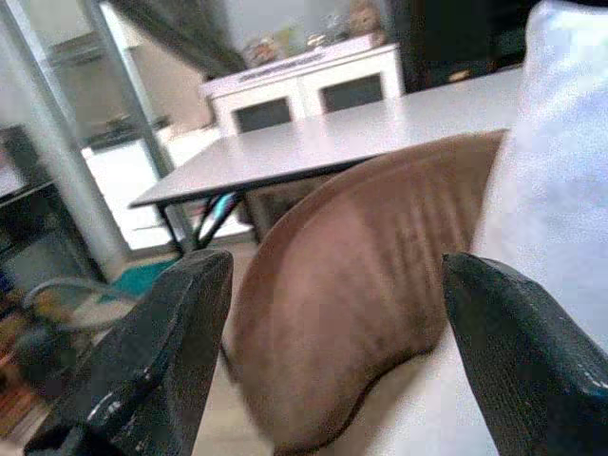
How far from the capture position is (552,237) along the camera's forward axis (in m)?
0.182

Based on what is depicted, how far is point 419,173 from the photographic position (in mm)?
703

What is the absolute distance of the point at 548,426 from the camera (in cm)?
6.2

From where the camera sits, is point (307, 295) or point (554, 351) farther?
point (307, 295)

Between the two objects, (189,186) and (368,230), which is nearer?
(368,230)

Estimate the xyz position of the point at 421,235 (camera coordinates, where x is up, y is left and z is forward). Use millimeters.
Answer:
(-12, -199, 684)

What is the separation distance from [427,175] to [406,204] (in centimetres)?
6.8

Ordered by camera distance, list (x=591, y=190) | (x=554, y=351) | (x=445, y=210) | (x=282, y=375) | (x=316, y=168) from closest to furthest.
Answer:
1. (x=554, y=351)
2. (x=591, y=190)
3. (x=282, y=375)
4. (x=445, y=210)
5. (x=316, y=168)

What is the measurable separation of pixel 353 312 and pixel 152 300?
0.602 meters

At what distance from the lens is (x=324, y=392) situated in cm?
59.4

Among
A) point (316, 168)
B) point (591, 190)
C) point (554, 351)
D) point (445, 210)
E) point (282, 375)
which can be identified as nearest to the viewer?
point (554, 351)

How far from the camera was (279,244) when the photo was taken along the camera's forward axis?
2.140ft

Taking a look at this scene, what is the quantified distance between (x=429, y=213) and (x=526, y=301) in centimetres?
63.9

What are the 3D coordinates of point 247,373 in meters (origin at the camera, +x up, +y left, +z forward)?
(-0.212, 0.089, 0.562)

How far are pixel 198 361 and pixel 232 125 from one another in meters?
1.453

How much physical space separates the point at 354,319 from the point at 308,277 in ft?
0.369

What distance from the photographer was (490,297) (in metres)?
0.079

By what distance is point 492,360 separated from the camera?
3.13 inches

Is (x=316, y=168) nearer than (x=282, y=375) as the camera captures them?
No

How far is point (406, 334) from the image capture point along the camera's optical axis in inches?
27.77

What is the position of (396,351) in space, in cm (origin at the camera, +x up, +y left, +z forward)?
(-22.5, -16.1, 70.7)

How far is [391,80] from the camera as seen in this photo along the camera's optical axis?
4.287ft

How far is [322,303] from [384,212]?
201 mm
